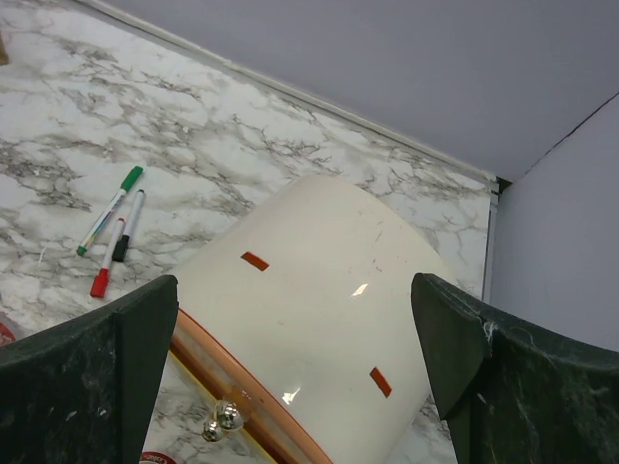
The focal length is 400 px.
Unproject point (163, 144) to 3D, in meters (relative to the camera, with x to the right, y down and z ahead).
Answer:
(-0.215, -0.129, 0.579)

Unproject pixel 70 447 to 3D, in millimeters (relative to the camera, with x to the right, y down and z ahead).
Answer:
(-49, 44, 81)

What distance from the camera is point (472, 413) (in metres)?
0.096

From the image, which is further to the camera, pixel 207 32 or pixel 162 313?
pixel 207 32

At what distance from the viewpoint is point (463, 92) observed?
0.624 m

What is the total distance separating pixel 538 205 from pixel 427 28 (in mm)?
328

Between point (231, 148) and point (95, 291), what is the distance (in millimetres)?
279

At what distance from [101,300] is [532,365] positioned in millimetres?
485

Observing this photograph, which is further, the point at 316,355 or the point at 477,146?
the point at 477,146

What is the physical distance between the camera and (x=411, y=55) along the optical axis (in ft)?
1.972

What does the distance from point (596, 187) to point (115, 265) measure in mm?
634

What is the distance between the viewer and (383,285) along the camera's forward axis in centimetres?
27.4

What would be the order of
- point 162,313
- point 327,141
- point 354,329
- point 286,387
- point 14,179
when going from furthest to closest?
point 327,141
point 14,179
point 354,329
point 286,387
point 162,313

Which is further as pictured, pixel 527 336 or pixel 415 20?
pixel 415 20

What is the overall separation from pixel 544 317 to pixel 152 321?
54.4 cm

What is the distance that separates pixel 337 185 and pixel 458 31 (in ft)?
1.297

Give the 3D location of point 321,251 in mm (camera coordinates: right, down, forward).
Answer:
(8, 14, 278)

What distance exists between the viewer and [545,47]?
53.5cm

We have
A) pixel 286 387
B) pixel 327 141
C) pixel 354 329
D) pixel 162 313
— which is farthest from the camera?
pixel 327 141

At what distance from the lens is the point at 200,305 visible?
0.801 feet

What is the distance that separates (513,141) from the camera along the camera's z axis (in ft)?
2.186

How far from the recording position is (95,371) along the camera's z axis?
0.090m

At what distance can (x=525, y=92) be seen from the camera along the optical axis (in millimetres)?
593
